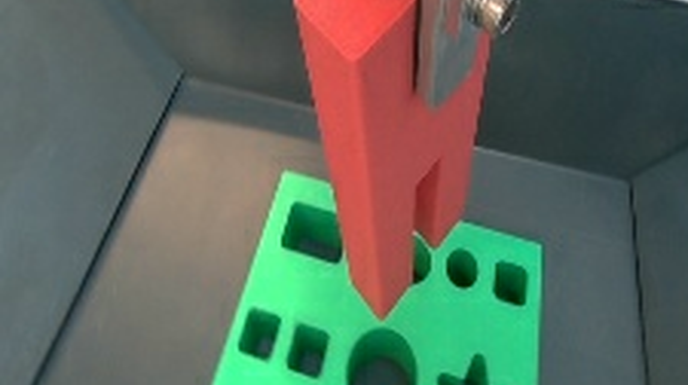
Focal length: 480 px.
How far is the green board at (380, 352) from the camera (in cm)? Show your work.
Physical size ≈ 23.2 cm
Endpoints: (227, 348), (535, 358)
Size in the image = √((535 − 227)² + (358 − 348)²) = 308 px
Depth = focal length × physical size ÷ size in the image = 480 × 23.2 ÷ 308 = 36.2 cm
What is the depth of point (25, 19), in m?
0.44
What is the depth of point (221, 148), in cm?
50.2
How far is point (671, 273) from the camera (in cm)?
41.6
